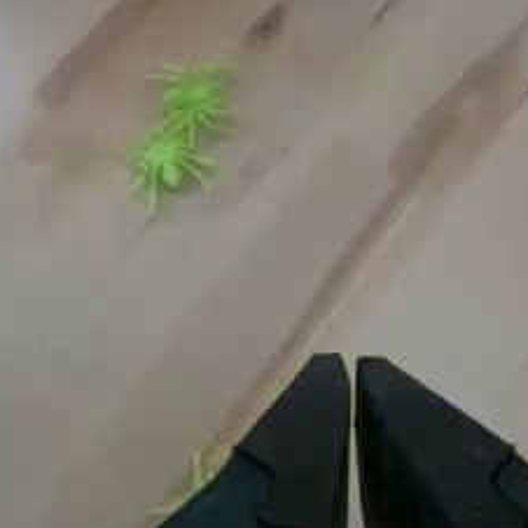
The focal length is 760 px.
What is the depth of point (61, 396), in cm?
22.1
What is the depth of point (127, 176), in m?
0.240
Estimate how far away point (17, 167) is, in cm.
24.2
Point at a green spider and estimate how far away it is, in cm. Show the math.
Pixel: (164, 160)
Endpoints: (148, 192), (193, 148)
Apparent size = √((193 - 148)² + (192 - 148)²) = 63 px
True size ≈ 2.0 cm
Distance from the camera = focal length × true size / apparent size = 760 × 2.0 / 63 = 24.1 cm
